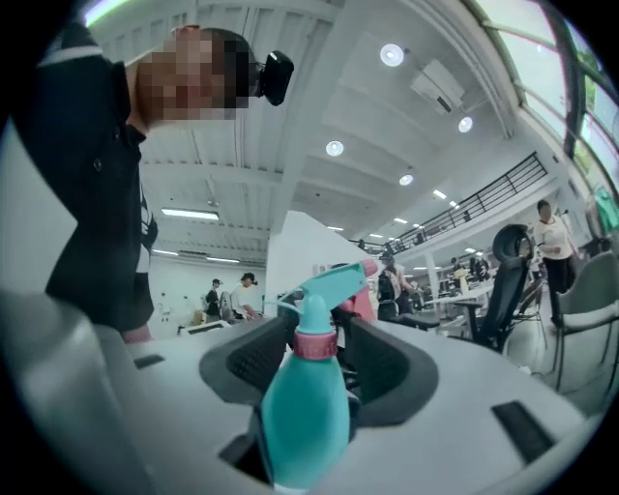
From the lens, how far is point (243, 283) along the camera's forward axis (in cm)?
221.1

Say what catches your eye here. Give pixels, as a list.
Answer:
- pink collar (314,343)

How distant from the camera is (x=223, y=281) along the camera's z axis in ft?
15.192
